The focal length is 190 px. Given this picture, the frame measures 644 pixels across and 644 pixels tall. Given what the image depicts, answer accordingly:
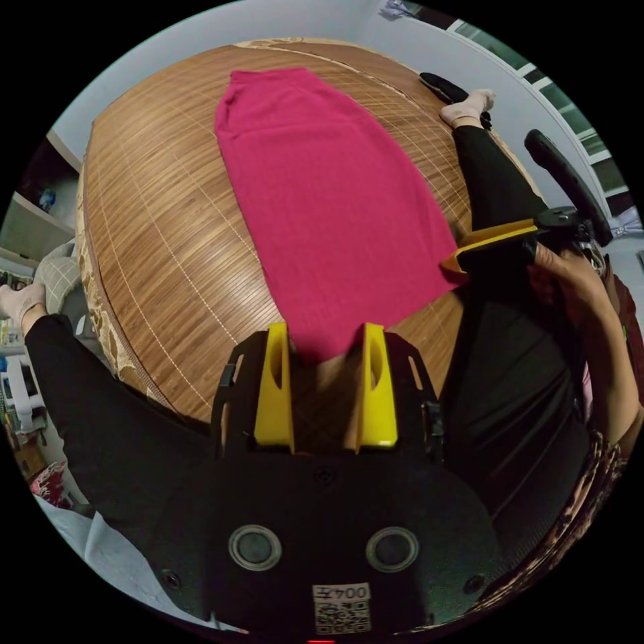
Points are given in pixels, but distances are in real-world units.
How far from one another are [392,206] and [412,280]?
0.138 m

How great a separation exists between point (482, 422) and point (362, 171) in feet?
1.567

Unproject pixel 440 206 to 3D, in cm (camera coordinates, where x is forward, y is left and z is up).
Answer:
(31.8, -25.4, 26.5)

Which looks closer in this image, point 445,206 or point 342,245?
point 342,245

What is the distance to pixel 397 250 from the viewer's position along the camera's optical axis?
283mm

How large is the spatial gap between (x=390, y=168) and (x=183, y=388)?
0.520 meters

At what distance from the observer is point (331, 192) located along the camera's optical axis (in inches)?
10.15

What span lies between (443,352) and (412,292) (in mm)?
134

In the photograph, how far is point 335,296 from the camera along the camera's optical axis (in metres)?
0.260

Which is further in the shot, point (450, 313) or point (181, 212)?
point (450, 313)

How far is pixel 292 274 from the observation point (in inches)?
9.77

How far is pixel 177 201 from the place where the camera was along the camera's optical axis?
211mm

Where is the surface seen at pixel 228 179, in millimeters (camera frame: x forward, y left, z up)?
(229, 157, 243)

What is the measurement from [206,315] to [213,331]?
0.023m

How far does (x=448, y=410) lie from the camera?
0.943 feet

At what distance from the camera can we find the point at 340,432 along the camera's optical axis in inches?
10.37

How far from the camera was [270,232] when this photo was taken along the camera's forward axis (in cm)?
24.1

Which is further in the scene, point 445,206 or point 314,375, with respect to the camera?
point 445,206

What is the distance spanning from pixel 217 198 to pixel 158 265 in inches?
5.36

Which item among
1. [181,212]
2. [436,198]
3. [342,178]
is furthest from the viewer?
[436,198]

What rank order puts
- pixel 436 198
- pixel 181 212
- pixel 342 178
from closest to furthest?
pixel 181 212 → pixel 342 178 → pixel 436 198

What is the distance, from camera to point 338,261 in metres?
0.261

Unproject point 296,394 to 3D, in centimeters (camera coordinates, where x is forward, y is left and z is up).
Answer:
(25.2, 3.8, -9.0)
